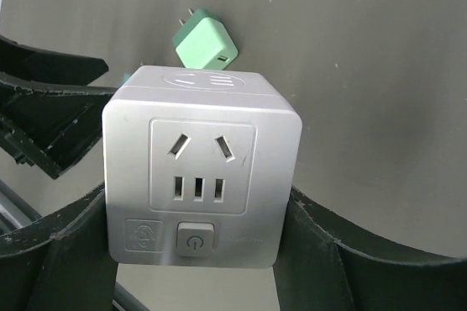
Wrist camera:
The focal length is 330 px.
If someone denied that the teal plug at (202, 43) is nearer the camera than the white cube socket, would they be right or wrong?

right

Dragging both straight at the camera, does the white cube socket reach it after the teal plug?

no

